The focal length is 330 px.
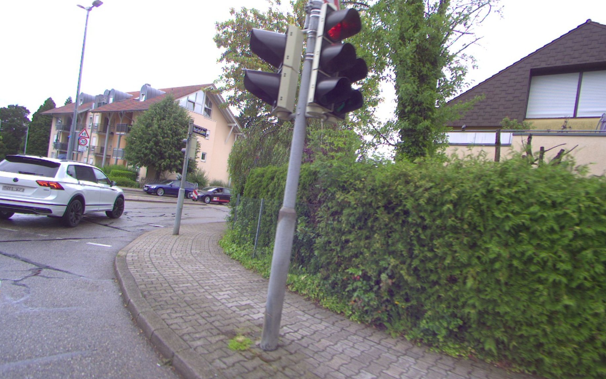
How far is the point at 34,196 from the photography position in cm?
761

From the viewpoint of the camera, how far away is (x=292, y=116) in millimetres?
3094

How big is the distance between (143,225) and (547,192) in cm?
1103

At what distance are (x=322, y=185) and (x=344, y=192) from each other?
1.06ft

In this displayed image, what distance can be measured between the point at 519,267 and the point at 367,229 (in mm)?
1627

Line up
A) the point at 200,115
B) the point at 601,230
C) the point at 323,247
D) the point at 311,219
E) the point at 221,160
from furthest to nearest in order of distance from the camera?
the point at 221,160 > the point at 200,115 > the point at 311,219 > the point at 323,247 > the point at 601,230

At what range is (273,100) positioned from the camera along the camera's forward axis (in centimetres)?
304

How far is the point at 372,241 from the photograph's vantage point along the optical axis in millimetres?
4058

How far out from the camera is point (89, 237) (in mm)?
7917

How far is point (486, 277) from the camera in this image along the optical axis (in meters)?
3.20

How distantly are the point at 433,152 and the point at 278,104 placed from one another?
450 cm

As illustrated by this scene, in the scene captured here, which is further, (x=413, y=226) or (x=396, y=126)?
(x=396, y=126)

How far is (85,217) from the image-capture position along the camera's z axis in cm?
1078

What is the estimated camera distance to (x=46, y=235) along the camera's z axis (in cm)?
736

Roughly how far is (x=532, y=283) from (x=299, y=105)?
2708mm

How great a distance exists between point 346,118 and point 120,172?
106 ft

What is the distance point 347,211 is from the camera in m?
4.32

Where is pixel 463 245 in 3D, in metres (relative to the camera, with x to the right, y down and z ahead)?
(1.66, 0.56, 3.35)

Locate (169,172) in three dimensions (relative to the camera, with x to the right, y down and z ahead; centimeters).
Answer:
(-1523, -188, 3780)

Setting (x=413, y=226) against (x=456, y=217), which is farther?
(x=413, y=226)

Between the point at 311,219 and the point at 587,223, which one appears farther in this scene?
the point at 311,219

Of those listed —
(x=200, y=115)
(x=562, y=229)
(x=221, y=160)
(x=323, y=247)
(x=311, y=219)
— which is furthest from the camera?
(x=221, y=160)

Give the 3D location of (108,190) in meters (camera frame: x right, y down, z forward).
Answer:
(-6.23, 0.04, 10.62)
